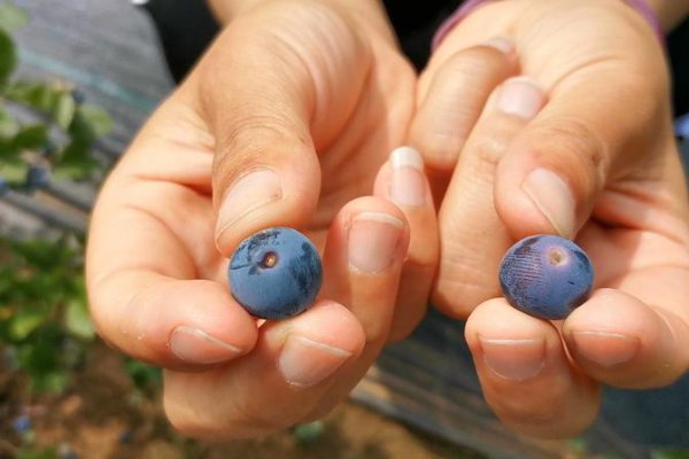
1. What distance is the blueberry seen at (x=276, y=273) from the camera at?
A. 16 in
B. 8 in
B
